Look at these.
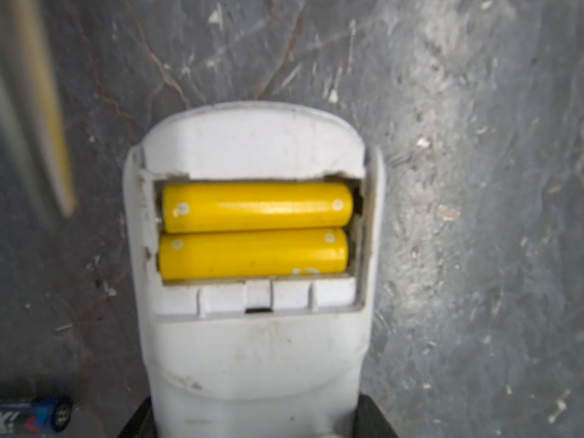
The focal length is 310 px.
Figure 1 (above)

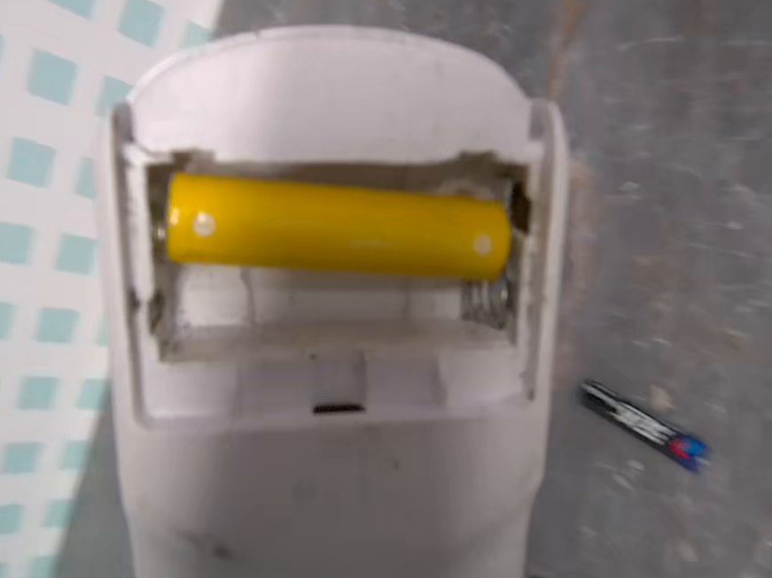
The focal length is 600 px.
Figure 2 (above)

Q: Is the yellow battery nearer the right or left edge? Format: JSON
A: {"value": "left"}
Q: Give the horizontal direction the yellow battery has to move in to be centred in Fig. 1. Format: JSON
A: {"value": "right"}
